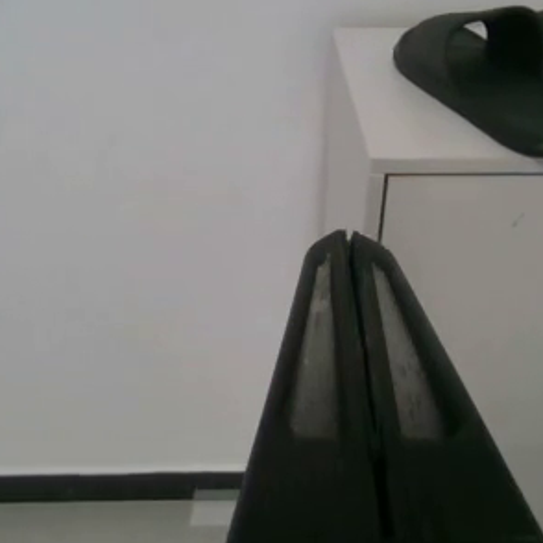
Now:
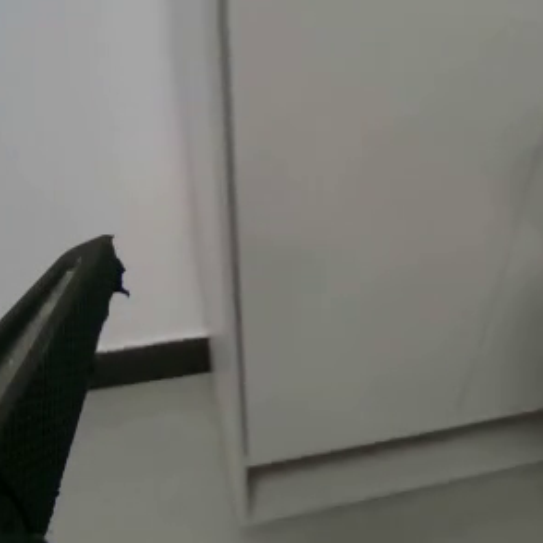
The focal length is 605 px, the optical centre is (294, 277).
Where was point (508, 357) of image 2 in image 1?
out of view
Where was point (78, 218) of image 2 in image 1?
[221, 368]
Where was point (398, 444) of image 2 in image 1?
out of view
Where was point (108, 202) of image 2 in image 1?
[248, 359]
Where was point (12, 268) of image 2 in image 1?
[159, 397]
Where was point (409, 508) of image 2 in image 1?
out of view
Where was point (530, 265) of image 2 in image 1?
out of view
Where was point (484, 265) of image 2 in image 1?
out of view
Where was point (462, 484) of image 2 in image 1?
out of view
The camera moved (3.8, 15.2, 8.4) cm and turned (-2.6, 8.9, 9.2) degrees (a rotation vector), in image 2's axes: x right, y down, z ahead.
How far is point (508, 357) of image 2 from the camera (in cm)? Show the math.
Same point in image 1: out of view, so can't triangulate
Depth ~ 55.7 cm
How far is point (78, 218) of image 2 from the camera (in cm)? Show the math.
Same point in image 1: (221, 368)
Lens distortion: small
Without the rotation = (221, 368) rotated by (2.6, -8.9, -9.2) degrees = (138, 361)
Disparity in y = 361 - 218 = 143 px
Pixels from centre = 361 - 277 = 84 px
Depth = (focal length * move down - pixels from centre * move ahead) / disparity = (605 * 15.2 - 84 * 8.4) / 143 = (9196 - 705.6) / 143 = 8490.4 / 143 = 59.4 cm
